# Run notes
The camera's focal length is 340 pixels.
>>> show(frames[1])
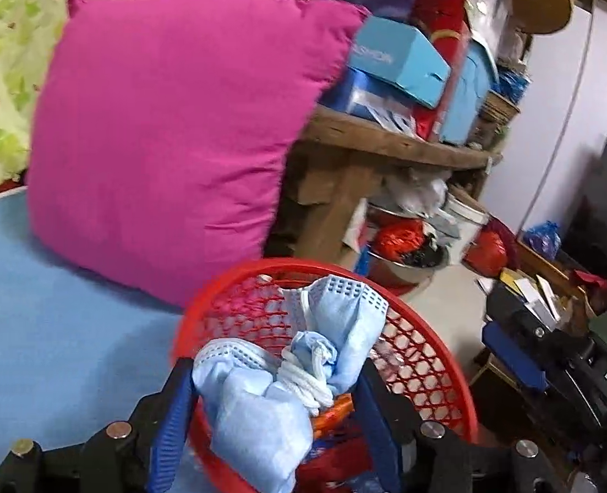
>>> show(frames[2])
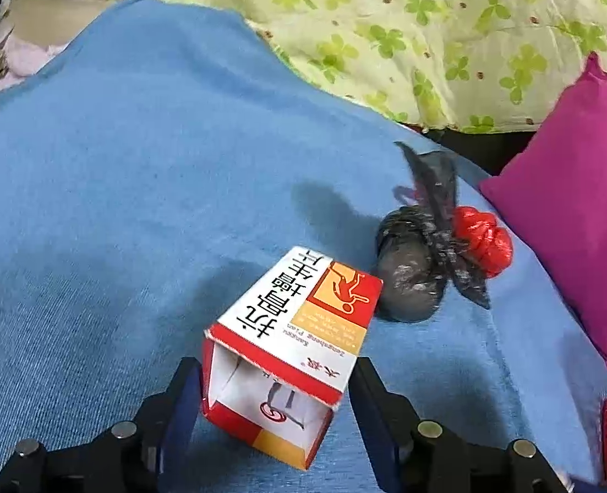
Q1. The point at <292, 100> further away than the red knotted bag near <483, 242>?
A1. Yes.

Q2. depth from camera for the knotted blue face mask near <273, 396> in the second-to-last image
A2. Somewhere near 0.097 meters.

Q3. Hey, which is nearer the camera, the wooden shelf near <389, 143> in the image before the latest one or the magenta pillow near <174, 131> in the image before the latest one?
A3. The magenta pillow sits closer.

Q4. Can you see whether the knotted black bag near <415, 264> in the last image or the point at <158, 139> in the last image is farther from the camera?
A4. The more distant is the point at <158, 139> in the last image.

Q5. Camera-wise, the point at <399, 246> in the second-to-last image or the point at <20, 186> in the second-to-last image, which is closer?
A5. The nearer one is the point at <20, 186> in the second-to-last image.

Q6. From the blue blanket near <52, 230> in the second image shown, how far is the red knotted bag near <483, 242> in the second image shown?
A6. About 0.339 meters apart.

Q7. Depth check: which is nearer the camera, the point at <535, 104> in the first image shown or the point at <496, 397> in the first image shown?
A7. That's the point at <496, 397> in the first image shown.

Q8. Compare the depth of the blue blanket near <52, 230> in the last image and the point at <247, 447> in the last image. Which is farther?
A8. The blue blanket near <52, 230> in the last image is farther.

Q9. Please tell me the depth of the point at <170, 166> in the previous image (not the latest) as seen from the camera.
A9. The point at <170, 166> in the previous image (not the latest) sits about 0.280 meters away.

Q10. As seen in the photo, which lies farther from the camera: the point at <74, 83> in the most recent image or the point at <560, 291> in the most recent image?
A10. It would be the point at <560, 291> in the most recent image.

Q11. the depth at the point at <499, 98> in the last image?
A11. It's 0.661 meters away.

